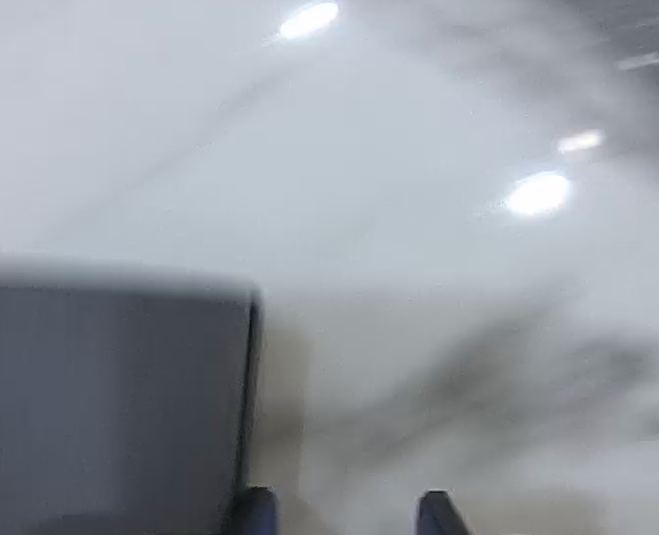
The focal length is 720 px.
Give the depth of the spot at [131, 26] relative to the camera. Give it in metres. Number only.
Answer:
0.208
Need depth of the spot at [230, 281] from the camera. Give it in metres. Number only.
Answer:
0.190
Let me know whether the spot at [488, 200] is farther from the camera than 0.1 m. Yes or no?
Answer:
Yes.
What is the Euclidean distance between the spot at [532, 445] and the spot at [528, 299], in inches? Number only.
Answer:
1.5
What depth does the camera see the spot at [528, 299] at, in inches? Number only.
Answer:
7.5
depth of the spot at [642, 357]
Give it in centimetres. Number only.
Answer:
18.8
